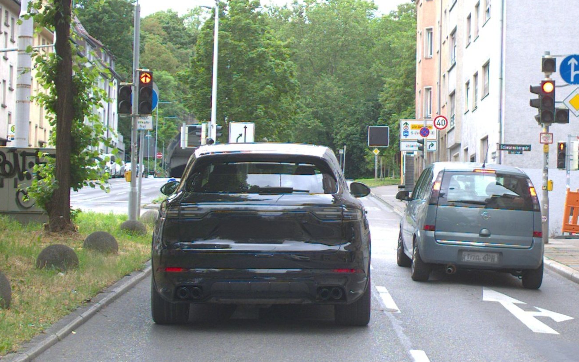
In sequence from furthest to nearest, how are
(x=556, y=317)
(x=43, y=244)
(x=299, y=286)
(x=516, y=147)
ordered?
(x=516, y=147), (x=43, y=244), (x=556, y=317), (x=299, y=286)

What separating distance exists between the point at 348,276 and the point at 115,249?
8.38 m

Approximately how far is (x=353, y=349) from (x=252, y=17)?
6305 centimetres

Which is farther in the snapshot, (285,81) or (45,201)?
(285,81)

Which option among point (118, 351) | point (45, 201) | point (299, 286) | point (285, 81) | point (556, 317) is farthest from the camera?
point (285, 81)

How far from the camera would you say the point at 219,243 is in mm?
12916

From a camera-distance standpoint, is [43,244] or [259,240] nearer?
[259,240]

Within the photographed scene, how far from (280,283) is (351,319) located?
1.13 metres

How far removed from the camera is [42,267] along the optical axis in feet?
56.4

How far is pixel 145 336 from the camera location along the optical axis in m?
12.9

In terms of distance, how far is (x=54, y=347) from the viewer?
11699mm

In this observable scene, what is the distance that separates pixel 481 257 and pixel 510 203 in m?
0.88

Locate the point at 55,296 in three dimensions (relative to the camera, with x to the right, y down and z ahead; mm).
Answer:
(-2190, 1076, 14196)

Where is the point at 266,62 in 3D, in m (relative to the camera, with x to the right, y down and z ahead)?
(-1.14, -5.76, 74.12)

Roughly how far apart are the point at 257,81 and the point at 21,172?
48.9 metres

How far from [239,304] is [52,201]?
415 inches

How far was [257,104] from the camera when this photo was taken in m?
74.5

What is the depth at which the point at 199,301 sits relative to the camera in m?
13.3

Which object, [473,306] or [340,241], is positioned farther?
[473,306]

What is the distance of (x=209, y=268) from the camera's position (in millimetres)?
12947

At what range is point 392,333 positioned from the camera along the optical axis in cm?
1355

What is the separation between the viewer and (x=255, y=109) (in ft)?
245

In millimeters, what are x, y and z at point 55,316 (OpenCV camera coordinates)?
(-2047, 1177, 13327)
